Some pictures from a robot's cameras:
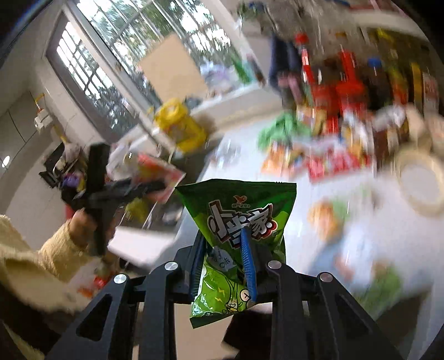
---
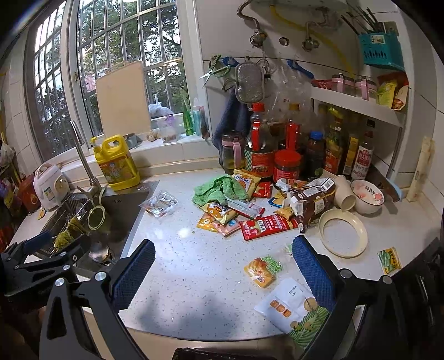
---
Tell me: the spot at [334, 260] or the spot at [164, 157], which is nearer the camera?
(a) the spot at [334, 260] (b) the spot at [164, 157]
a
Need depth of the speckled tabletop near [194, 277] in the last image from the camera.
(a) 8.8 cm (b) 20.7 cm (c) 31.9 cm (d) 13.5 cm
c
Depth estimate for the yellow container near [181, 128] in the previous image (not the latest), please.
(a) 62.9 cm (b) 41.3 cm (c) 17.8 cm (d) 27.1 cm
a
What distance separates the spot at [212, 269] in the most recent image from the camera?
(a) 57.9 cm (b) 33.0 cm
b
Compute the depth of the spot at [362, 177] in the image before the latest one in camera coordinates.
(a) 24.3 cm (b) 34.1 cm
a
